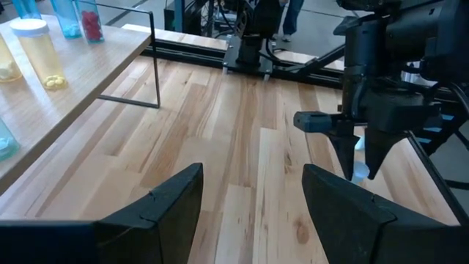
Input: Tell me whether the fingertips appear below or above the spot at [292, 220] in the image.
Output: Above
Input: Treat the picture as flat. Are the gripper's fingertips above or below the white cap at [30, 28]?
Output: Below
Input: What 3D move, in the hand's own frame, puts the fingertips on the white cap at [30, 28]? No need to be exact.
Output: Left 19 centimeters / up 7 centimeters / forward 13 centimeters
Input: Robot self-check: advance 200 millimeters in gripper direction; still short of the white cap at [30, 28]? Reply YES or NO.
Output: NO
